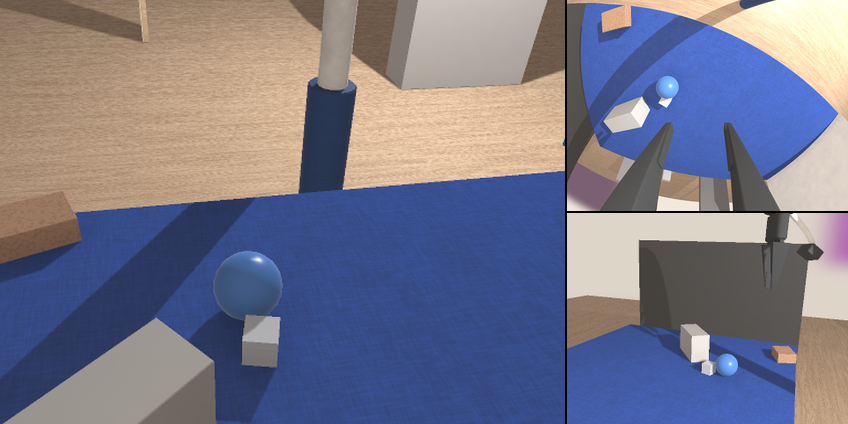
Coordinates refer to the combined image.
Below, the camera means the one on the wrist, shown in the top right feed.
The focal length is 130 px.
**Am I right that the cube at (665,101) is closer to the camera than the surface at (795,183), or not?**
Yep

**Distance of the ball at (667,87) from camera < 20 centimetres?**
Nope

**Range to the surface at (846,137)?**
About 40.6 centimetres

